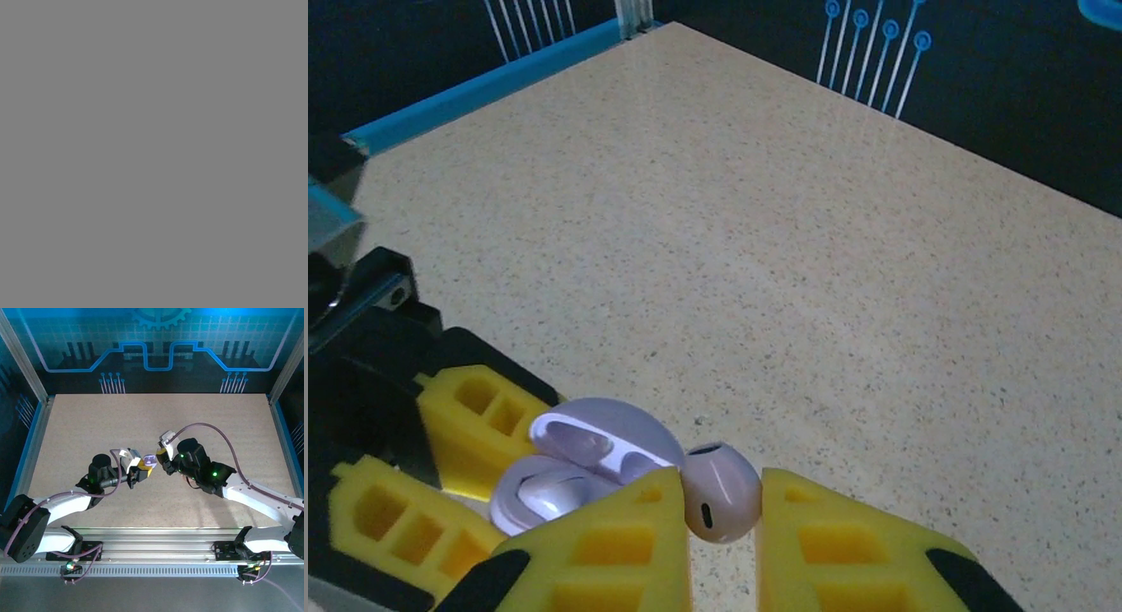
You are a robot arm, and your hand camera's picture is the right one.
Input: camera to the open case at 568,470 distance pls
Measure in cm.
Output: ~13.2 cm.
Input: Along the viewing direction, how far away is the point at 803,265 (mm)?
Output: ~429 mm.
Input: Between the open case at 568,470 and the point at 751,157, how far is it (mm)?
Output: ~446 mm.
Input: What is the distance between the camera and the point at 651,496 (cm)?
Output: ~8.0 cm.
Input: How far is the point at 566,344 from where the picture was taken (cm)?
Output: ~38.0 cm.
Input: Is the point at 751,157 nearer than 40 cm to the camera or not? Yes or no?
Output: No.
